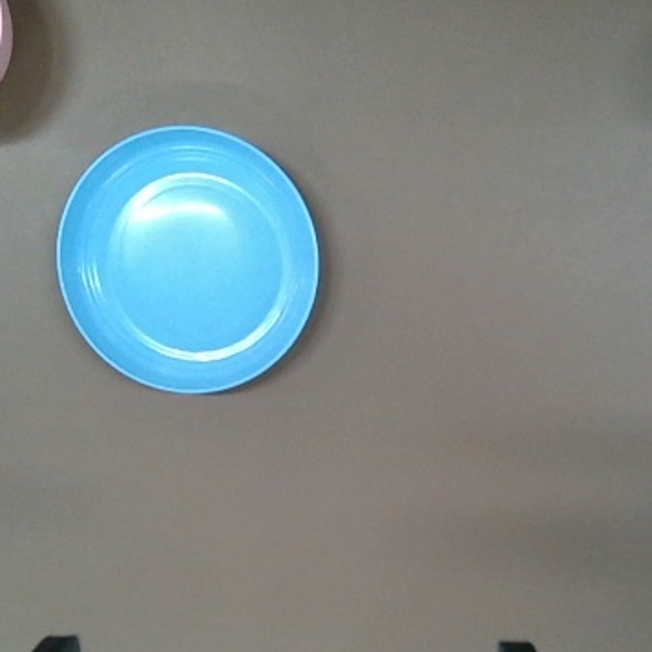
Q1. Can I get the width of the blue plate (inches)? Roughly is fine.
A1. 8 inches

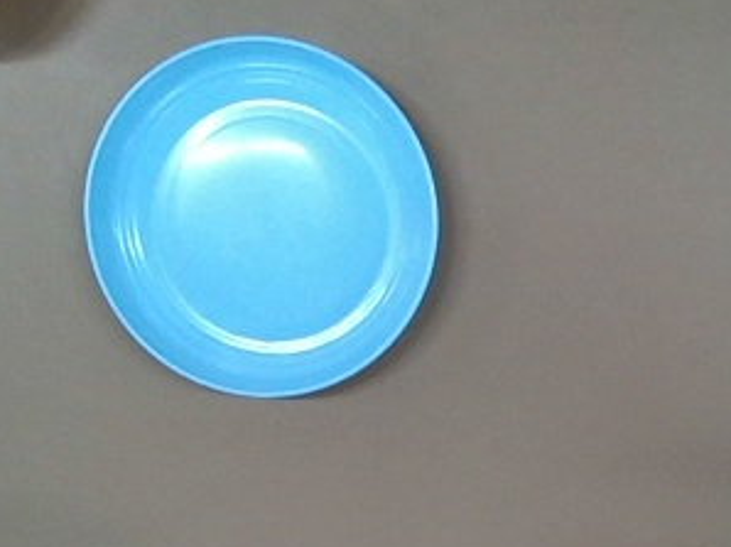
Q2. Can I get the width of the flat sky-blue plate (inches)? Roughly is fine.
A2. 8 inches

